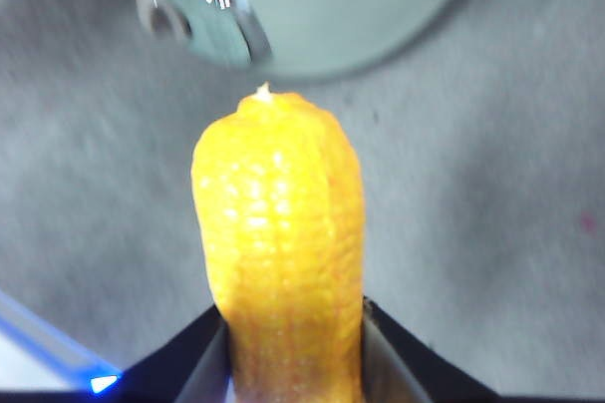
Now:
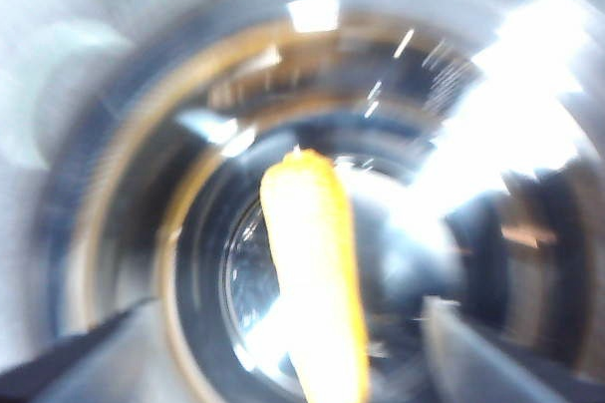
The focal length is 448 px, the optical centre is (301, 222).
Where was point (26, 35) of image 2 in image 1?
out of view
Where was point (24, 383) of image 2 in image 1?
on the gripper
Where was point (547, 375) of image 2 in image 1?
on the gripper
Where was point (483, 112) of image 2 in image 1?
out of view
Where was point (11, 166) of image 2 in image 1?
out of view
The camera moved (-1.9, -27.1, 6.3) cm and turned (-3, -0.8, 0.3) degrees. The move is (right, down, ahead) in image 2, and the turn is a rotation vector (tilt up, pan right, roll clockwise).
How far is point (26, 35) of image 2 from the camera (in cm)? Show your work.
In image 1: out of view, so can't triangulate
Depth ≈ 32.9 cm
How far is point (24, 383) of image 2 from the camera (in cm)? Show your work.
In image 1: it moves with the camera, so can't triangulate
Depth ≈ 6.8 cm
